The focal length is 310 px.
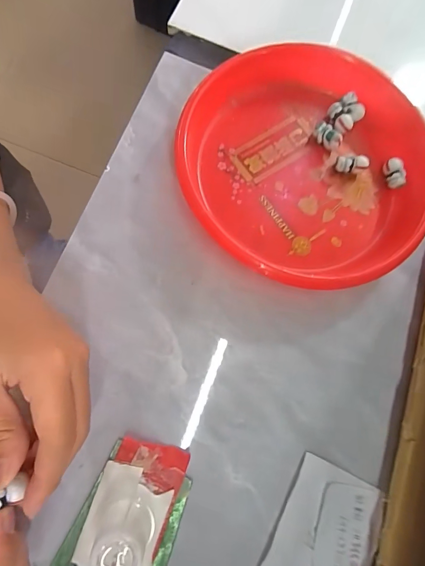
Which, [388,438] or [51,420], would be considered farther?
[388,438]

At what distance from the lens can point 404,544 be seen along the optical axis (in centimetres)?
20.6

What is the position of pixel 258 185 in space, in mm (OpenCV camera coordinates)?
(36, -79, 260)

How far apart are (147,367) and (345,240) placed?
182 mm

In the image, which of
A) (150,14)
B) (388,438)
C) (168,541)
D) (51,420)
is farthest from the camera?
(150,14)

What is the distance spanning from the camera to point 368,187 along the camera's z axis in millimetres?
275

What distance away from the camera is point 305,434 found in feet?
0.730

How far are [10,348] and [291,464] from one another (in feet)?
0.630

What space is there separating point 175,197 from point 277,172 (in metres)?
0.086

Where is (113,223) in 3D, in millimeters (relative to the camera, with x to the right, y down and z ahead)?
(-77, -46, 239)

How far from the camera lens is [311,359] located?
9.30 inches

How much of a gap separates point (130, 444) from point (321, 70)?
329mm

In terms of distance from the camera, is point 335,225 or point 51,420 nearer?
point 51,420

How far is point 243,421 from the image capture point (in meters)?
0.220

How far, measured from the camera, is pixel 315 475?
0.213m

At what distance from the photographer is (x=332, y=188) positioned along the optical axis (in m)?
0.268

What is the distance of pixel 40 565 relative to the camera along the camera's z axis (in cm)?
18.1

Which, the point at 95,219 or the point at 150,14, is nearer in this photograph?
the point at 95,219

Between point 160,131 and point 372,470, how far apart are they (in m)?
0.302

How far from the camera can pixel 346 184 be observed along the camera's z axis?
0.271 metres

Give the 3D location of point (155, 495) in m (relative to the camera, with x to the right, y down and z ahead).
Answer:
(-0.037, 0.138, 0.195)

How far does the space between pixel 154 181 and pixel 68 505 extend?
0.236m

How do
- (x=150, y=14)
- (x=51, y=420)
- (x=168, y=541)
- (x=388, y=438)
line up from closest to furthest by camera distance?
(x=51, y=420) < (x=168, y=541) < (x=388, y=438) < (x=150, y=14)
